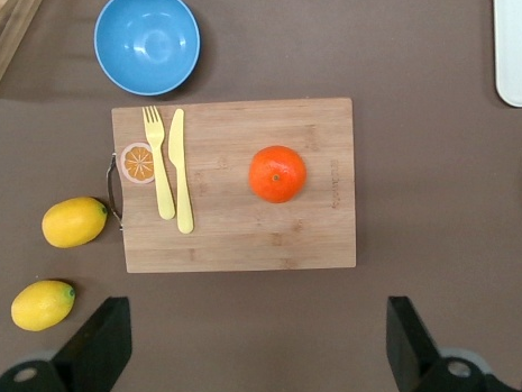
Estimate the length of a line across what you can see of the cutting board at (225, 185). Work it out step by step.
Actual size ≈ 32.2 cm
Edges: (123, 189), (354, 182)
Size in the image = √((354 - 123)² + (189 - 182)²) = 231 px
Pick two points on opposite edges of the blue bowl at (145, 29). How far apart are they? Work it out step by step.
Actual size ≈ 13.1 cm
Edges: (94, 40), (199, 40)
Size in the image = 199 - 94 = 105 px
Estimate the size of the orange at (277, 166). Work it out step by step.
Actual size ≈ 7.3 cm
Edges: (277, 145), (277, 202)
Size in the image = 202 - 145 = 57 px
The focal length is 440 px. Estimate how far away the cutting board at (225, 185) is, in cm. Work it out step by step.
Depth = focal length × actual size / size in the image = 440 × 32.2 / 231 = 61.3 cm
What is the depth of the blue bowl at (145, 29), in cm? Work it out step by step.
Depth = focal length × actual size / size in the image = 440 × 13.1 / 105 = 54.9 cm
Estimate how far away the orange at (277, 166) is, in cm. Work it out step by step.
Depth = focal length × actual size / size in the image = 440 × 7.3 / 57 = 56.4 cm
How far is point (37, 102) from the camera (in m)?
0.611
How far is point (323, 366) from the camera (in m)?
0.641
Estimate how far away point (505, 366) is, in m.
0.632
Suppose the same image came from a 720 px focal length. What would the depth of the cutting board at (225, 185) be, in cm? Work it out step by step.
Depth = focal length × actual size / size in the image = 720 × 32.2 / 231 = 100.4 cm
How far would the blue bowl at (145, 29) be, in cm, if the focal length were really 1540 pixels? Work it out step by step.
Depth = focal length × actual size / size in the image = 1540 × 13.1 / 105 = 192.1 cm
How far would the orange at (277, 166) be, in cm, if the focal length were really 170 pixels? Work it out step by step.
Depth = focal length × actual size / size in the image = 170 × 7.3 / 57 = 21.8 cm
